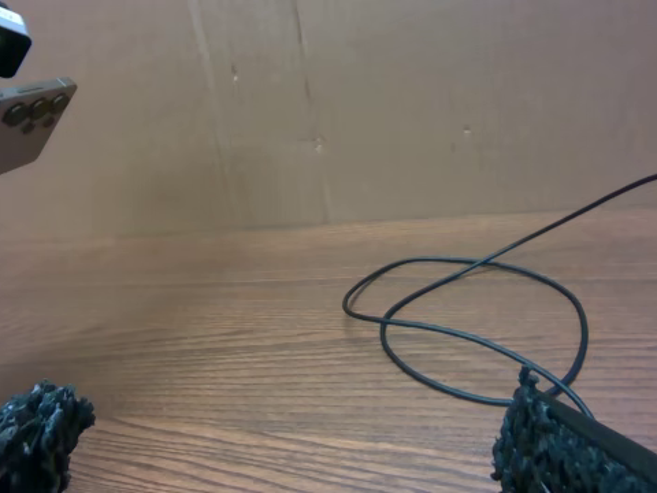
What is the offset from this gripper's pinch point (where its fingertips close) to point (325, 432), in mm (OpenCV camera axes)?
(5, 98, 224)

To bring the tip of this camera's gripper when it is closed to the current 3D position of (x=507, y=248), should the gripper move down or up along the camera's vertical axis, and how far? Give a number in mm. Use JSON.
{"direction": "up", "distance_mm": 32}

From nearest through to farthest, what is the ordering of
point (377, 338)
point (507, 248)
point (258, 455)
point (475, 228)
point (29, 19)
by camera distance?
point (258, 455) < point (377, 338) < point (507, 248) < point (475, 228) < point (29, 19)

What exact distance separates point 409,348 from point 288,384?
10.8 centimetres

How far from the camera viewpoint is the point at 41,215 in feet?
2.52

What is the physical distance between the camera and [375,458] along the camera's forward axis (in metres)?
0.30

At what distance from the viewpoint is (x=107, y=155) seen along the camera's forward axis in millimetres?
686

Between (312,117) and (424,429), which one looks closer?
(424,429)

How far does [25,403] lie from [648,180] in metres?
0.64

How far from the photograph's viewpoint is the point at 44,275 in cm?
64.5

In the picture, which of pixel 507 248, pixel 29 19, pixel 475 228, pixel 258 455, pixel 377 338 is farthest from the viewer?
pixel 29 19

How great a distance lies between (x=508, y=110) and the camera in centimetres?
54.6

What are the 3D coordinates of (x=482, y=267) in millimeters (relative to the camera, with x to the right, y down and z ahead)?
(163, 23, 487)

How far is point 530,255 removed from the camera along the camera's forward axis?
19.57 inches

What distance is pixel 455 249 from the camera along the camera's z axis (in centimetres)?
53.0

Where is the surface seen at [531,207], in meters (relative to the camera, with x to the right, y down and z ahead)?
(0.260, -0.050, 0.591)

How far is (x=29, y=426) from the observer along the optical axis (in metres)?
0.07

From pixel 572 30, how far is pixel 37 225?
87.4 cm

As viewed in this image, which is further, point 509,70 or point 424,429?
point 509,70

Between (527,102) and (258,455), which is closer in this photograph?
(258,455)

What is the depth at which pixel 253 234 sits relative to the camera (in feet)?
2.16

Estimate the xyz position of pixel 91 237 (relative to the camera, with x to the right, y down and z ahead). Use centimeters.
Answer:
(-42.7, -1.6, 76.5)

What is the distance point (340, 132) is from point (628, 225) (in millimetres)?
355

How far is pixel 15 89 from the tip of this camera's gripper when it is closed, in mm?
254

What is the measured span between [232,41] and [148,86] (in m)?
0.15

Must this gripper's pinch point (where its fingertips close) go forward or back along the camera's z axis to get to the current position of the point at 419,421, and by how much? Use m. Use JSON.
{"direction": "forward", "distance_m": 0.223}

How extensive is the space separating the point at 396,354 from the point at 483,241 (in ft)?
0.72
